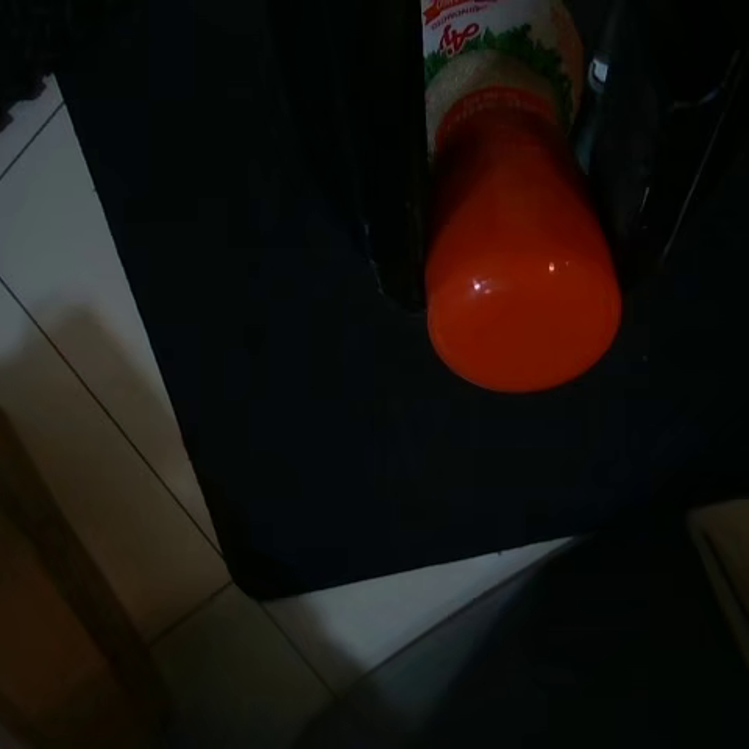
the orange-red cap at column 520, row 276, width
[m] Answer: ~0.022 m
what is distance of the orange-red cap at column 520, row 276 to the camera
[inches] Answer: ~2.7 in
